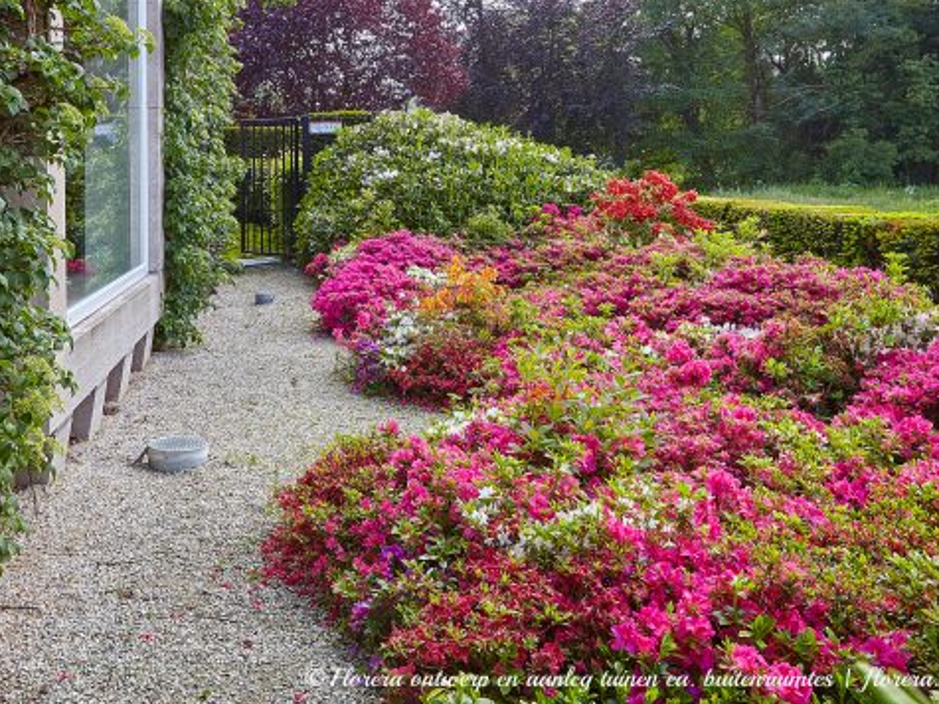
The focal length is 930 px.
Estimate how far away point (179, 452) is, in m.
4.133
